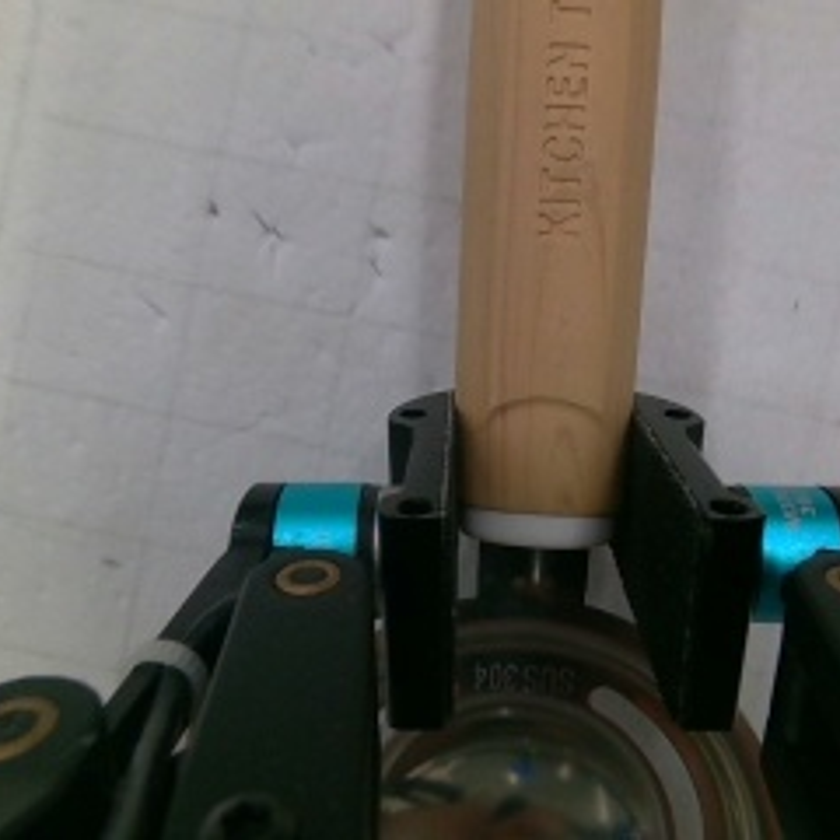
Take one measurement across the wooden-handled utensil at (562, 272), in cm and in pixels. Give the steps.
Actual span ≈ 1.9 cm
Edge pixels: (459, 267), (641, 276)
Span in the image = √((641 - 459)² + (276 - 267)²) = 182 px
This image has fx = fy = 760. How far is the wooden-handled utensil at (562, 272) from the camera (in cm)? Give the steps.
Depth = focal length × actual span / span in the image = 760 × 1.9 / 182 = 7.9 cm
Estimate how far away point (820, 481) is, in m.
0.114
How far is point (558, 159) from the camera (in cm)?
7.6
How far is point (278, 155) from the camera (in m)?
0.112
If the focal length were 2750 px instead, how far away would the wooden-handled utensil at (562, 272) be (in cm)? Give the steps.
Depth = focal length × actual span / span in the image = 2750 × 1.9 / 182 = 28.7 cm
